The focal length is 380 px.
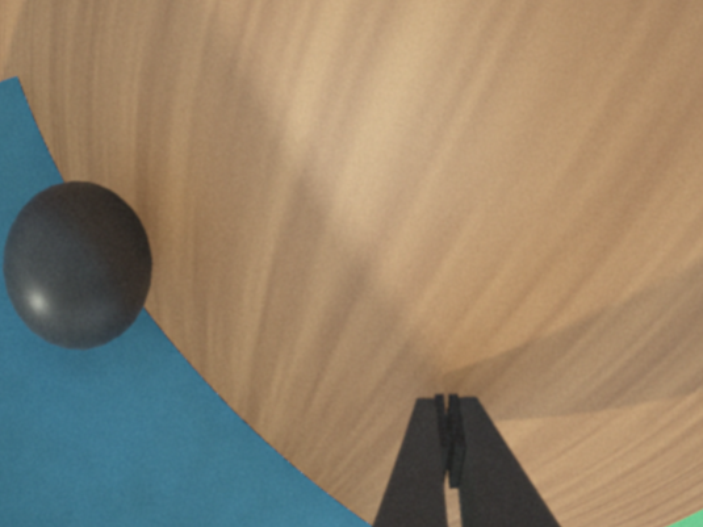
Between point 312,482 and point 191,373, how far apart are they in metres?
0.072

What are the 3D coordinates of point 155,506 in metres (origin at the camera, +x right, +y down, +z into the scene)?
(-0.066, 0.079, 0.097)

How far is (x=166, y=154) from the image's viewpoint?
7.9 centimetres

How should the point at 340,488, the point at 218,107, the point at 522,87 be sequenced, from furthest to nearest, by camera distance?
1. the point at 340,488
2. the point at 218,107
3. the point at 522,87

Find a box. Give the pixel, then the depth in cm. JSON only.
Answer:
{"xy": [63, 410], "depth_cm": 8.7}

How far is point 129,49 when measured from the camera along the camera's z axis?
6.8cm

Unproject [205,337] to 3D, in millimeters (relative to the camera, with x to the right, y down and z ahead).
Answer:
(-46, 23, 114)

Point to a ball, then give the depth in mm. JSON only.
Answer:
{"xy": [78, 264], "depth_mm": 67}

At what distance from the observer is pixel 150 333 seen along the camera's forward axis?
120 mm

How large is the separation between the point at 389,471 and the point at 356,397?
0.140 ft

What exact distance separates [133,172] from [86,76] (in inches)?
1.24

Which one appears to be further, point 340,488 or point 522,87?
point 340,488

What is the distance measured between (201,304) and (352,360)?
47 mm

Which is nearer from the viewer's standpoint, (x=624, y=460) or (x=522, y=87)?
(x=522, y=87)

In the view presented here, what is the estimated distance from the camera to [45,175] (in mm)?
100

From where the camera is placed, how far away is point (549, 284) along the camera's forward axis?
0.201 feet

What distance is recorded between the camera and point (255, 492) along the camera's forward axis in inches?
5.04

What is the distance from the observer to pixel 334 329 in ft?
0.288

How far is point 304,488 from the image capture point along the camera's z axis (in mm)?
146
